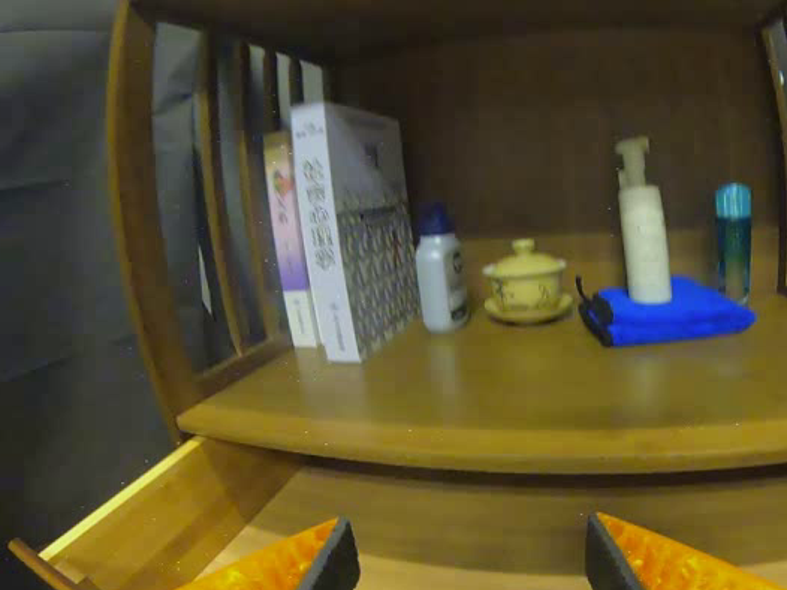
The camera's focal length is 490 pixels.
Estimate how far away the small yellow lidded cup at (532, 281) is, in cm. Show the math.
True size ≈ 7.5 cm
Edges: (484, 283), (565, 280)
Size in the image = √((565 − 484)² + (283 − 280)²) = 81 px
Distance = focal length × true size / size in the image = 490 × 7.5 / 81 = 45.4 cm
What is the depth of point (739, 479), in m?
0.325
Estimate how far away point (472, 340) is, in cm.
43.3
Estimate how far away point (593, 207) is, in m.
0.521
